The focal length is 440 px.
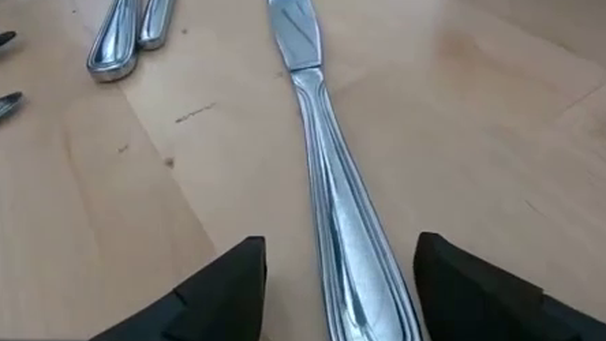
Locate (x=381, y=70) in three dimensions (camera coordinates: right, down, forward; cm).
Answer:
(2.9, -3.8, 16.6)

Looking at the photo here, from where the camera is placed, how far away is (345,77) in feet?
0.54

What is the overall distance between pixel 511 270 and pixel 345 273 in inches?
1.60

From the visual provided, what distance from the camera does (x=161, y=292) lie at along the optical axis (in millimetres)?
114

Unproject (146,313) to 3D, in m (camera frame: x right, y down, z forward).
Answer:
(-0.023, 0.021, 0.065)

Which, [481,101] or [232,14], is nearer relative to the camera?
[481,101]

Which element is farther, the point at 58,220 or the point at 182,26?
the point at 182,26

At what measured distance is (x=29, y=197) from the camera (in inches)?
5.58

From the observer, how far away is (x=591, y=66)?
0.15 meters

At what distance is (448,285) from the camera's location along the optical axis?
0.288ft

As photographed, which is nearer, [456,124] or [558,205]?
[558,205]

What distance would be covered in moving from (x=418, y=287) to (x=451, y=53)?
10.0 cm

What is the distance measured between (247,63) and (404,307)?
0.388ft

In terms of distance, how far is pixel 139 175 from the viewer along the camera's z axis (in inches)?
5.65

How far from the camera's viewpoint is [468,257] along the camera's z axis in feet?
0.30

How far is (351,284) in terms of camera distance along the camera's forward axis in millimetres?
105

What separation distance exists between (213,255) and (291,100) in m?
0.07

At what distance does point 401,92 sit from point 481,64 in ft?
0.11

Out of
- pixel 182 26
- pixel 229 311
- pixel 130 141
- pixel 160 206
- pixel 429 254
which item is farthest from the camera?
pixel 182 26

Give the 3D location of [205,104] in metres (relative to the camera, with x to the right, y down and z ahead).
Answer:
(-0.036, -0.025, 0.165)

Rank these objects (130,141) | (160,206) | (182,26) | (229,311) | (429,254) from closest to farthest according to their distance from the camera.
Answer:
1. (229,311)
2. (429,254)
3. (160,206)
4. (130,141)
5. (182,26)

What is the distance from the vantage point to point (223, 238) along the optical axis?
124 mm
